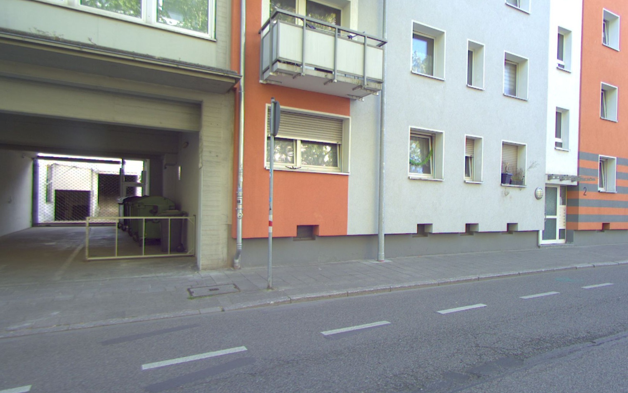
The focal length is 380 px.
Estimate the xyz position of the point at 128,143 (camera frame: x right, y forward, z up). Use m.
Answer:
(-5.66, 11.94, 1.55)

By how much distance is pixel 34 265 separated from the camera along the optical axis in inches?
302

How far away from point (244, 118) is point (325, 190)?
7.94 feet

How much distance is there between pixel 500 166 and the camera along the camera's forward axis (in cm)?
1222

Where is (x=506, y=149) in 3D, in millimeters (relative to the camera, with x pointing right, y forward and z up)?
(6423, 12354, 1505)

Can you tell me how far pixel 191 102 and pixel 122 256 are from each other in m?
3.70

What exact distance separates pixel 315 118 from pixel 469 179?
16.8 feet

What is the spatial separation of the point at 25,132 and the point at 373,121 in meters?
9.50

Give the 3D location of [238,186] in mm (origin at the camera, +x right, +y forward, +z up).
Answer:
(-1550, 7871, 204)

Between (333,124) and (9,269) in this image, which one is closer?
(9,269)

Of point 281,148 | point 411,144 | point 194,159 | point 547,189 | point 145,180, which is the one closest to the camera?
point 281,148

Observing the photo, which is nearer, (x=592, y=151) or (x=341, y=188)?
(x=341, y=188)

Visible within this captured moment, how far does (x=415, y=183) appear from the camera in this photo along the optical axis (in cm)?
1019

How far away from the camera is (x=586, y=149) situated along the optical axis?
45.9 feet

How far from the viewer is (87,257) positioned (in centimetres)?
857

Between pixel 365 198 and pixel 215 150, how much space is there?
12.4ft

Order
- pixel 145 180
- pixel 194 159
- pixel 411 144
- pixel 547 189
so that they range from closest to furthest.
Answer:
1. pixel 194 159
2. pixel 411 144
3. pixel 547 189
4. pixel 145 180

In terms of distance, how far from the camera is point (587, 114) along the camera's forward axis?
46.1 ft

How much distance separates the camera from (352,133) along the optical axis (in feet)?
30.5

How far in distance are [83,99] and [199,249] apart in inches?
137

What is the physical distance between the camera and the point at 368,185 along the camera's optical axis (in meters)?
9.51

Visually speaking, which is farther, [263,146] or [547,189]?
[547,189]

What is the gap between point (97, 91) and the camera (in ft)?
24.8
